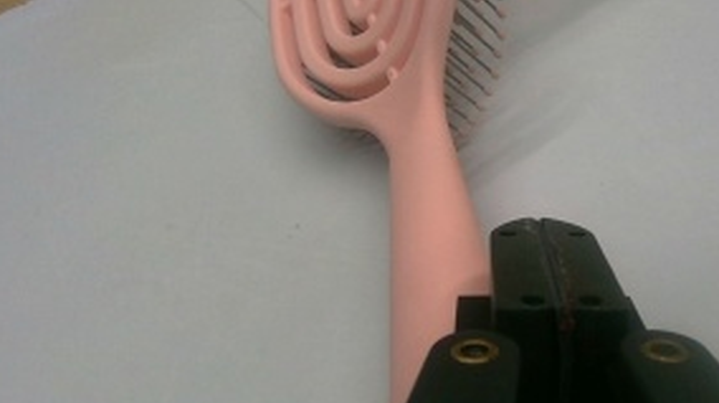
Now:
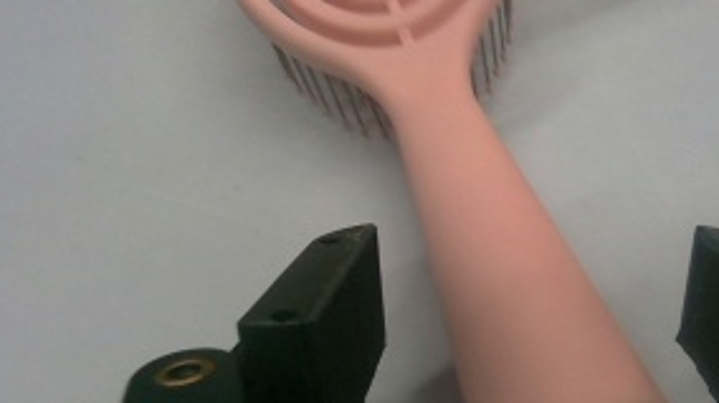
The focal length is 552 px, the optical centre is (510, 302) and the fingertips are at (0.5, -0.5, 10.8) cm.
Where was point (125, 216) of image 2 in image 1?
[210, 266]
